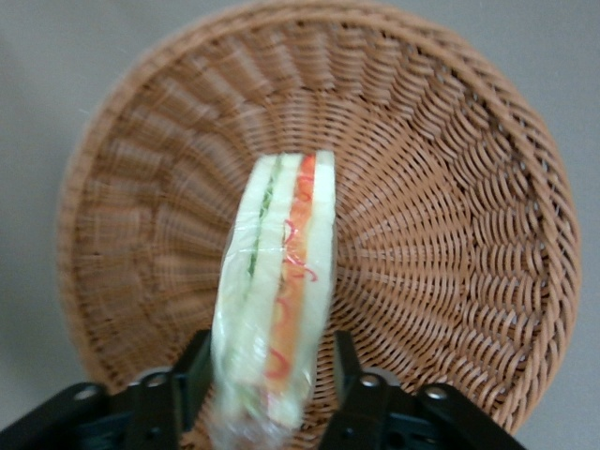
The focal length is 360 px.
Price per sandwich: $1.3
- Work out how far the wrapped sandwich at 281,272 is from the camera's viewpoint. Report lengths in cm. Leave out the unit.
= 15.7
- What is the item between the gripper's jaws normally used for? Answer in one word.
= Eating
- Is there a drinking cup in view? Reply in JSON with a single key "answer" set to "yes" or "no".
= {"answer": "no"}
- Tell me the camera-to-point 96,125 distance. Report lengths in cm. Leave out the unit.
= 21.0
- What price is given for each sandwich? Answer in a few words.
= $1.3 per sandwich
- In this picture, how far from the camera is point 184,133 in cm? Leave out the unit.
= 23.8
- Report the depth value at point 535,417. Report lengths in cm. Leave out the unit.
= 24.6
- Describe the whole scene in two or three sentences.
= A sandwich in clear plastic wrap, with white bread and orange and green fillings, is in or above a round brown wicker basket. Two black gripper jaws reach in from the bottom edge on either side of it. The basket rests on a plain grey surface, and the picture is slightly blurry.
